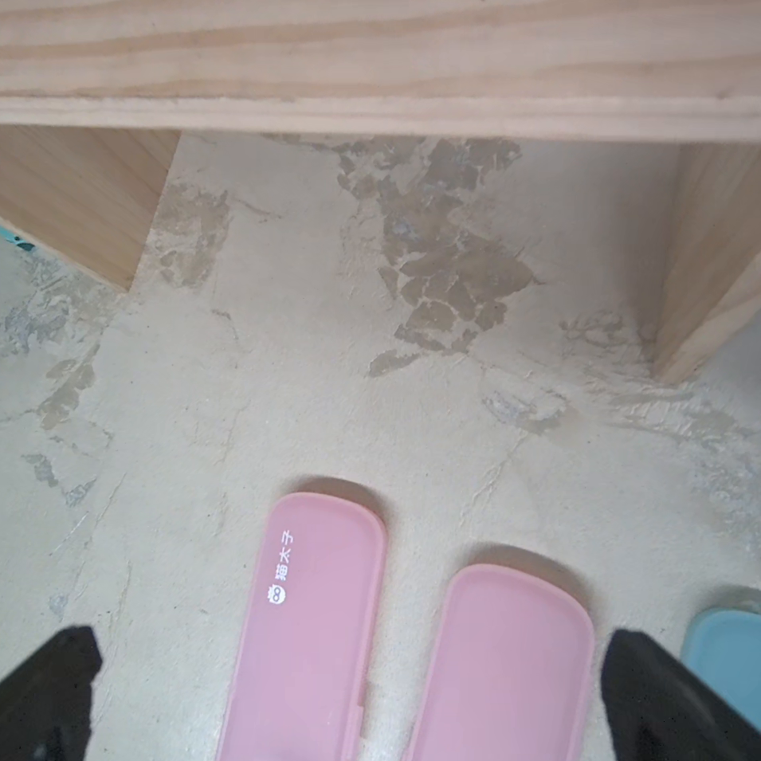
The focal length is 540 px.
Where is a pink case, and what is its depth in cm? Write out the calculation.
Pixel: (307, 632)
Edges: (237, 663), (362, 688)
Size in pixels = √((362 − 237)² + (688 − 663)²) = 127 px
Physical size ≈ 7.4 cm
Distance = focal length × physical size / size in pixels = 540 × 7.4 / 127 = 31.5 cm
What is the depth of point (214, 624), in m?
0.342
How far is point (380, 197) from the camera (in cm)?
38.7
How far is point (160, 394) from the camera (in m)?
0.399
